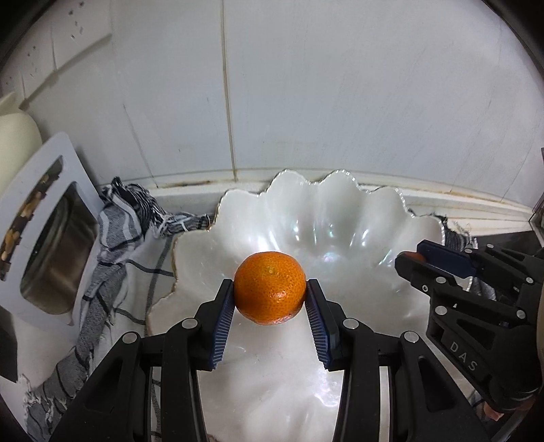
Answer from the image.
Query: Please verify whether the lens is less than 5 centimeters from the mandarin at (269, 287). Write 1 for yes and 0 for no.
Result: 0
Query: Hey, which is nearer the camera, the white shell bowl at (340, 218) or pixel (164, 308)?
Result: Pixel (164, 308)
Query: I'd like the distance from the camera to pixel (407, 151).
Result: 20.3 centimeters
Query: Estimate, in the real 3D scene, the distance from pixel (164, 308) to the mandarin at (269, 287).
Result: 8.0 centimeters
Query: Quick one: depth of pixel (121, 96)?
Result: 13.7 centimeters
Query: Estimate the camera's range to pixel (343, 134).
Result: 19.4 centimeters
